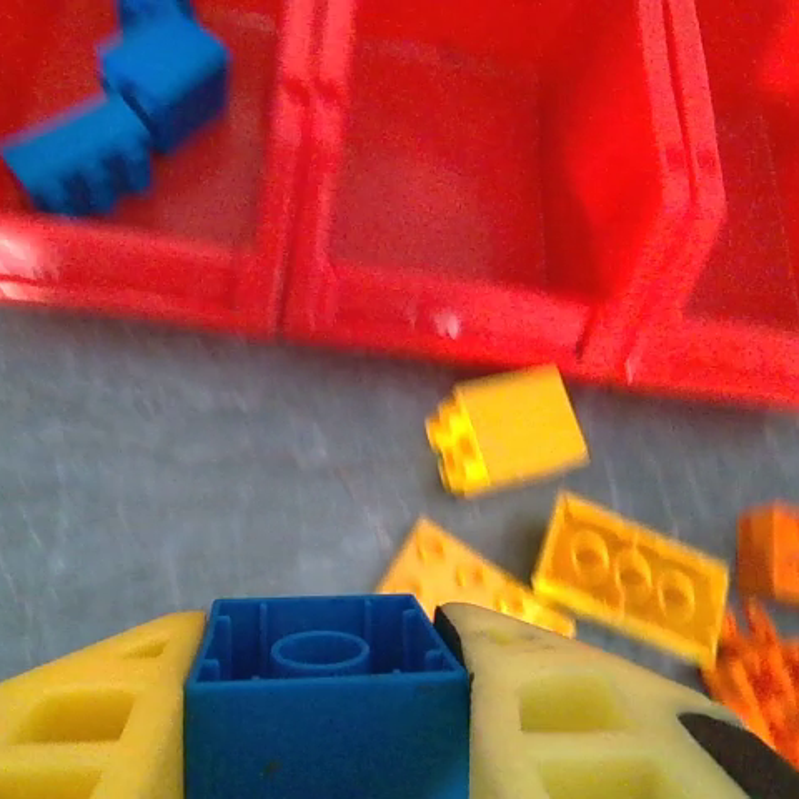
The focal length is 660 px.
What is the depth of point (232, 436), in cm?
23.6
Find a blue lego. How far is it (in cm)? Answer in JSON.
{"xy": [323, 698], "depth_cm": 7.6}
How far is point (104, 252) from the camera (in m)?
0.207
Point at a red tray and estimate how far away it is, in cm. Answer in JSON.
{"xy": [611, 190], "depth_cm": 23.4}
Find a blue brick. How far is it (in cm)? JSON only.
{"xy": [163, 65], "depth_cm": 24.1}
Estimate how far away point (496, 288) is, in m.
0.219
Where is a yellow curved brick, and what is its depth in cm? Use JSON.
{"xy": [605, 566], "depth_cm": 21.8}
